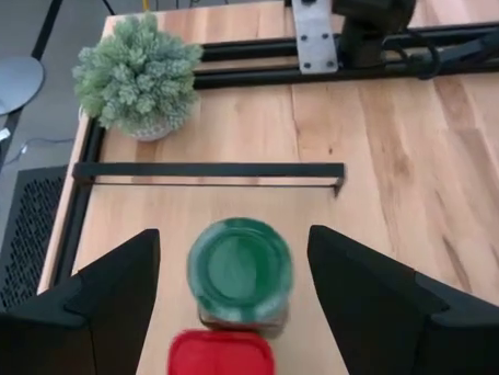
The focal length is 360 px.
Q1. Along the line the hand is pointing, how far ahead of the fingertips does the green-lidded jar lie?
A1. About 30 millimeters.

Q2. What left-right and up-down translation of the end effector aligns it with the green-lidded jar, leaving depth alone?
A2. 3 millimeters to the right and 28 millimeters down to line up with the green-lidded jar.

